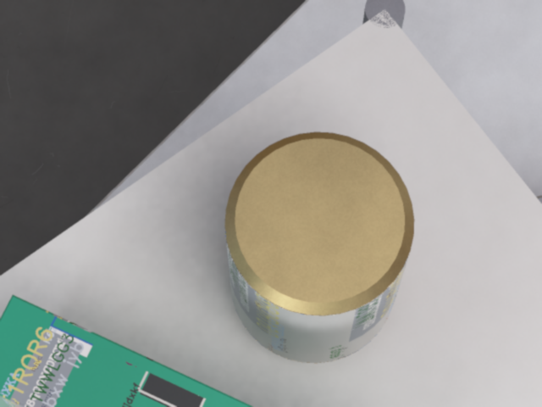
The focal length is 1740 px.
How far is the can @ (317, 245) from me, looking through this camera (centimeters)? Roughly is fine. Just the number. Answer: 67
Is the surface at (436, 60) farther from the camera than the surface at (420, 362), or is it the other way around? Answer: surface at (436, 60)
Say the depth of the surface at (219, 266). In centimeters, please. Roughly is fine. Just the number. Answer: 78
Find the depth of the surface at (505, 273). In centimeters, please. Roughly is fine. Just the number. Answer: 78
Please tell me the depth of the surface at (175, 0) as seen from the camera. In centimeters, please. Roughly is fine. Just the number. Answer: 204
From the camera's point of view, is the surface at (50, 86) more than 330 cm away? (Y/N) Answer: N.
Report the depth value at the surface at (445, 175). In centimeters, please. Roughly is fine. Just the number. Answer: 80
